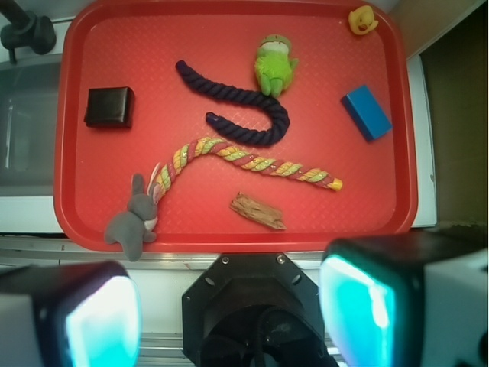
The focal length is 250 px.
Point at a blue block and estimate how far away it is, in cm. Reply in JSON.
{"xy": [365, 112], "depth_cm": 28.0}
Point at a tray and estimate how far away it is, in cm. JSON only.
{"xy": [137, 47], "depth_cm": 28.7}
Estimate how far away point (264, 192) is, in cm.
28.3
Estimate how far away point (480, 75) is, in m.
0.224
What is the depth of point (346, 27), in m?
0.298
